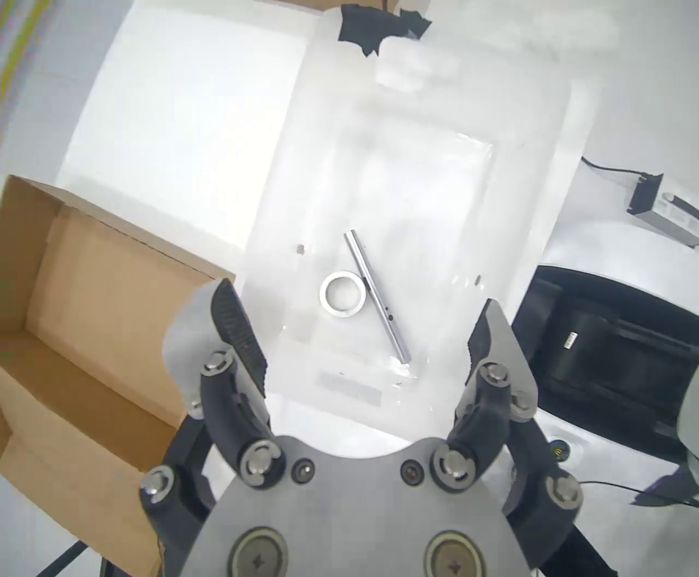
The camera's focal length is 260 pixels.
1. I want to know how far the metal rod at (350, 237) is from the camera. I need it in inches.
The depth is 11.3 in.
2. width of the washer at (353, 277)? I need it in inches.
Around 2.0 in across.
